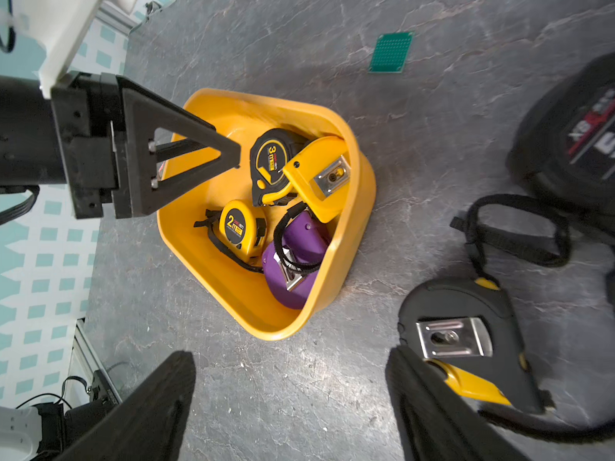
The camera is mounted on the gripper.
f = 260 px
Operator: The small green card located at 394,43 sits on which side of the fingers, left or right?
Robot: Right.
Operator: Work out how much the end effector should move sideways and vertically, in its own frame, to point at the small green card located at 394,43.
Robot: 8 cm right; 12 cm up.
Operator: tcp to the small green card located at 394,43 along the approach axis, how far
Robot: 19 cm forward.
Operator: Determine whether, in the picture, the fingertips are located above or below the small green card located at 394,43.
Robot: Below.
